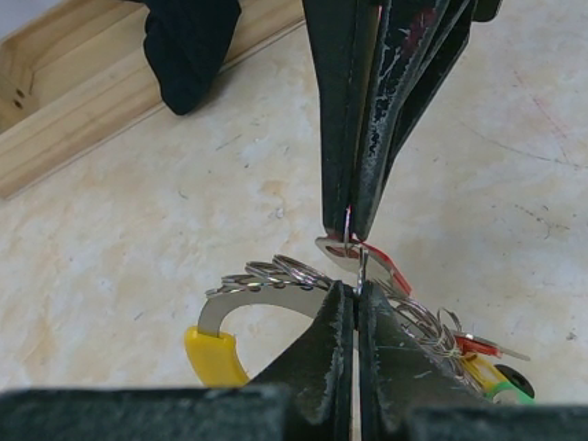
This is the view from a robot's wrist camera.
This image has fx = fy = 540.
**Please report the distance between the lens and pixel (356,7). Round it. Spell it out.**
Twelve centimetres

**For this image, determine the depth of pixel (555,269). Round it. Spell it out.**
Twenty-six centimetres

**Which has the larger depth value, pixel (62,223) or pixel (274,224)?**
Pixel (62,223)

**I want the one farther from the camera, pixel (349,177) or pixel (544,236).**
Pixel (544,236)

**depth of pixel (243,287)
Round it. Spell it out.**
Fifteen centimetres

